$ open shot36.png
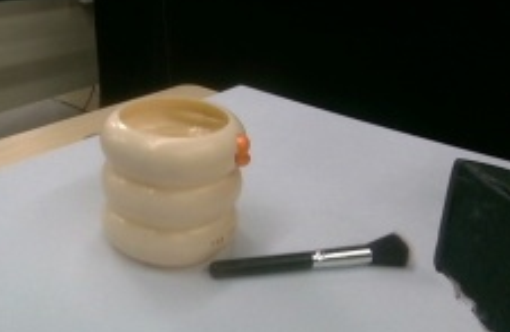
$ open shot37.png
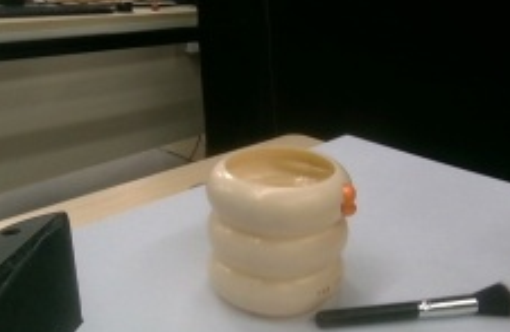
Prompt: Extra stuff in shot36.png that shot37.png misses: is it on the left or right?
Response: right

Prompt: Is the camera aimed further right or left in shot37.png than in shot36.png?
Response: left

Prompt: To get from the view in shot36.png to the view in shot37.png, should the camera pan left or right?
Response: left

